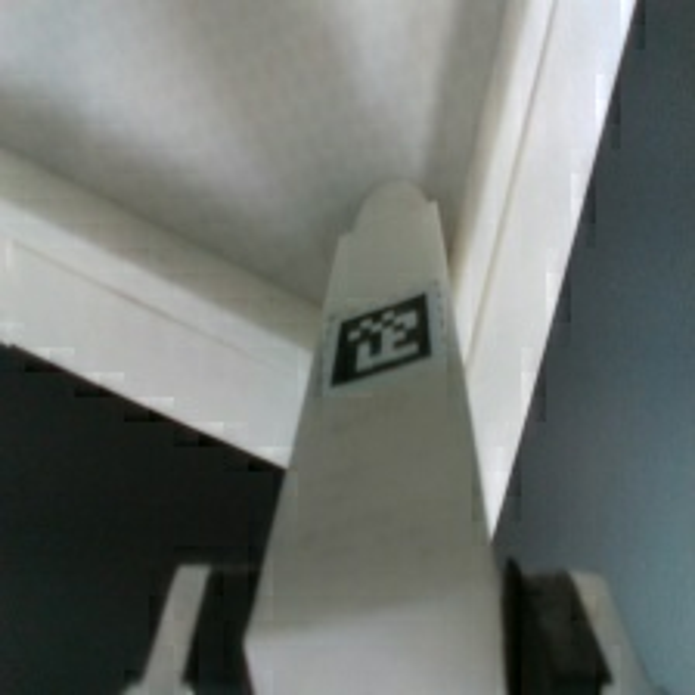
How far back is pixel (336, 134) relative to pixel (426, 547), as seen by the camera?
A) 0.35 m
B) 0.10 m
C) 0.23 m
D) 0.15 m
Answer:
B
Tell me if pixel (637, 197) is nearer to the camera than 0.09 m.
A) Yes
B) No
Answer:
B
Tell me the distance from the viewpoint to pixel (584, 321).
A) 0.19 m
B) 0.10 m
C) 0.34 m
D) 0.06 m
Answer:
A
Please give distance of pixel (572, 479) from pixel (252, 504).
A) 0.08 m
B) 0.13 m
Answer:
B
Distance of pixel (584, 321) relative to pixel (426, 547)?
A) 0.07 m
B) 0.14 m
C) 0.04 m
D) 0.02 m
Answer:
B
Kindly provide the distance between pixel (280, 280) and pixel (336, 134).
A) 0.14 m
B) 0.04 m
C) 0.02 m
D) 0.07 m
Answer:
B
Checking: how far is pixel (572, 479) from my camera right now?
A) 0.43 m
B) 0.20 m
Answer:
B
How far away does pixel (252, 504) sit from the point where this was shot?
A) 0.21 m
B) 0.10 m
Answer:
A
